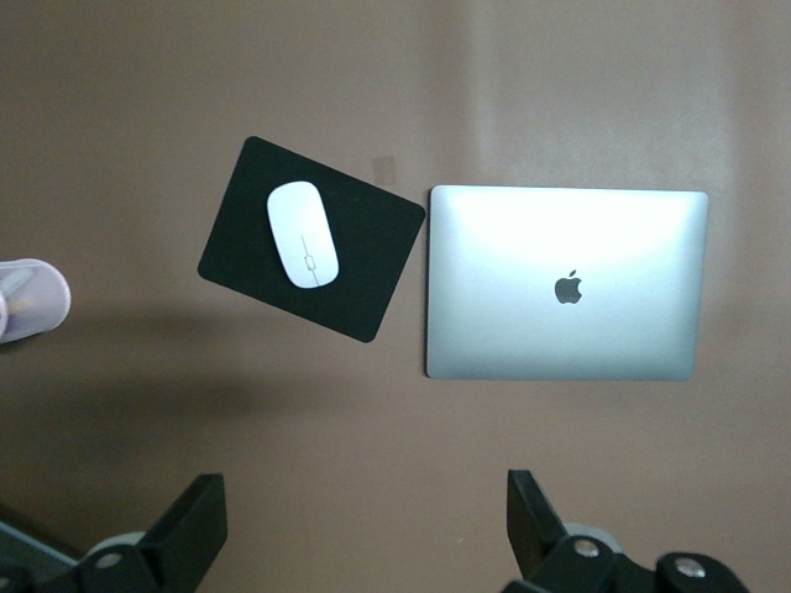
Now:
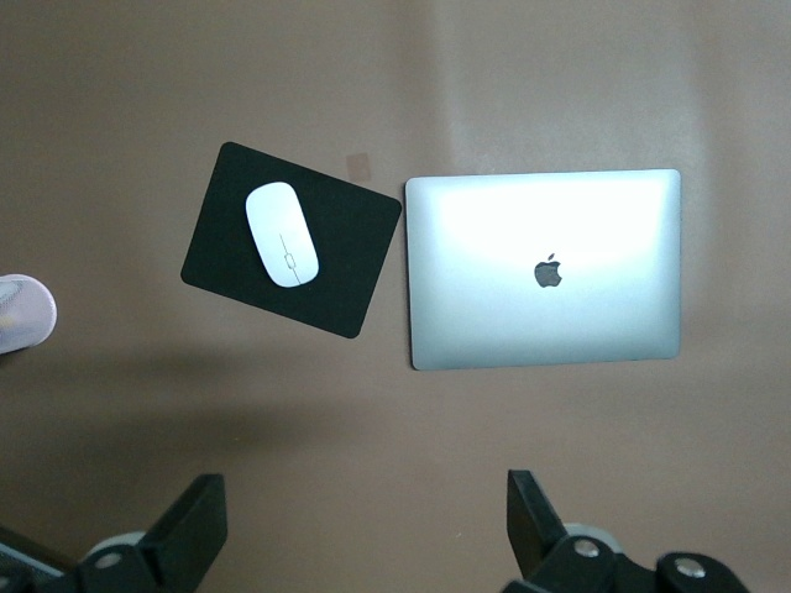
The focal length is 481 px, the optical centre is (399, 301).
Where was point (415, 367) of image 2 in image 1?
[429, 375]
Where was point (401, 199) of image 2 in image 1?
[425, 206]
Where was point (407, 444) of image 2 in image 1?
[415, 449]
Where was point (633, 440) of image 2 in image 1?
[638, 457]
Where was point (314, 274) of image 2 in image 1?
[333, 277]
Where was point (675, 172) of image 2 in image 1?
[703, 195]
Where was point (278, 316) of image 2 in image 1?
[294, 317]
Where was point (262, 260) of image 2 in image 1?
[282, 259]
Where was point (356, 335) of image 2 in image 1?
[371, 340]
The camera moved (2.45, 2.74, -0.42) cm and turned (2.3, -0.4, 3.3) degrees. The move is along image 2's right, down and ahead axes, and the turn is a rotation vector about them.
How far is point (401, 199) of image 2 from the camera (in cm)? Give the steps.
Same point in image 1: (425, 206)
Lens distortion: small
With the camera's turn undone = (425, 206) rotated by (-2.3, 0.4, -3.3) degrees = (423, 224)
Parallax in y = 224 - 199 = 25 px
Pixels from centre = 224 - 301 = -77 px
Depth = (focal length × move down - pixels from centre × move ahead) / parallax = (481 × 2.74 - (-77) × (-0.42)) / 25 = (1317.94 - 32.34) / 25 = 1285.6 / 25 = 51.4 cm
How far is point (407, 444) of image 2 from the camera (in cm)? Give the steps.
Same point in image 1: (415, 449)
Lens distortion: small
With the camera's turn undone = (415, 449) rotated by (-2.3, 0.4, -3.3) degrees = (428, 469)
Parallax in y = 469 - 444 = 25 px
Pixels from centre = 469 - 301 = 168 px
Depth = (focal length × move down - pixels from centre × move ahead) / parallax = (481 × 2.74 - 168 × (-0.42)) / 25 = (1317.94 - (-70.56)) / 25 = 1388.5 / 25 = 55.5 cm
